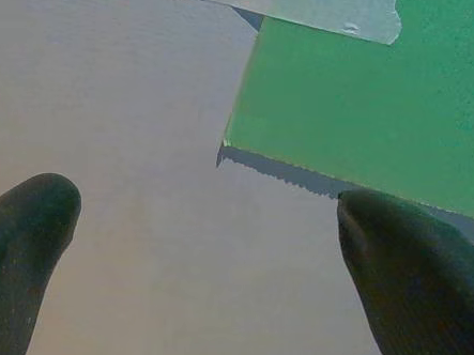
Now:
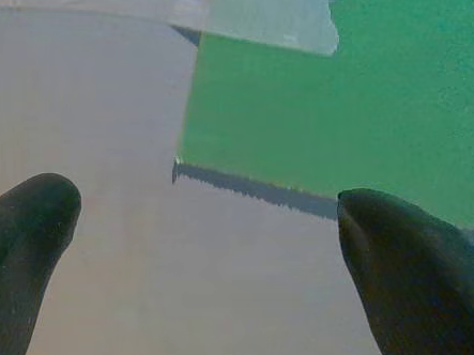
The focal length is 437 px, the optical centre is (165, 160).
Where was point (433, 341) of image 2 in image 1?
on the gripper
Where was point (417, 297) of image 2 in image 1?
on the gripper
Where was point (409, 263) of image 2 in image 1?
on the gripper
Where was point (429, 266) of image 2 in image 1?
on the gripper
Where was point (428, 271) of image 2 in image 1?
on the gripper
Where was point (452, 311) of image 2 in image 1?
on the gripper
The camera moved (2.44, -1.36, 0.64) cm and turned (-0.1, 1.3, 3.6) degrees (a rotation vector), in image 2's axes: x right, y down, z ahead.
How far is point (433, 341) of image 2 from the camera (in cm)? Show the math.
Match in image 1: it moves with the camera, so can't triangulate
Depth ≈ 6.7 cm
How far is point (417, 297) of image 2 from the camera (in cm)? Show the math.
Match in image 1: it moves with the camera, so can't triangulate
Depth ≈ 7.2 cm
